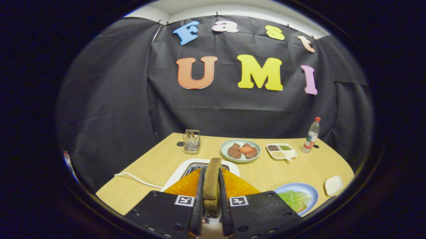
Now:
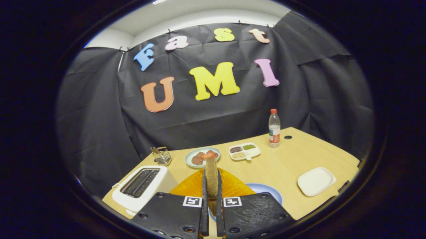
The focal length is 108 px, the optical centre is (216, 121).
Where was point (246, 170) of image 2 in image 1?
[286, 170]
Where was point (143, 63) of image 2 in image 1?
[184, 38]
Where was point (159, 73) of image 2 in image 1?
[202, 51]
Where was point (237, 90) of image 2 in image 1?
[280, 88]
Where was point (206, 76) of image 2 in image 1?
[254, 66]
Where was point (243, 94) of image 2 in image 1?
[284, 94]
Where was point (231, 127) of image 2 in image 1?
[265, 123]
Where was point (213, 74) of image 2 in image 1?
[261, 66]
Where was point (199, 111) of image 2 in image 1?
[237, 99]
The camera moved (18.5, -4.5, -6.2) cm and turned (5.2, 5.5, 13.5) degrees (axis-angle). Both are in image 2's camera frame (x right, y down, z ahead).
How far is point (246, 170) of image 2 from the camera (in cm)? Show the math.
Same point in image 1: (286, 170)
Lens distortion: too large to triangulate
Depth by eye ≈ 40.5 cm
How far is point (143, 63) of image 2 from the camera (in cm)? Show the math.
Same point in image 1: (184, 38)
Lens distortion: too large to triangulate
Depth by eye ≈ 68.5 cm
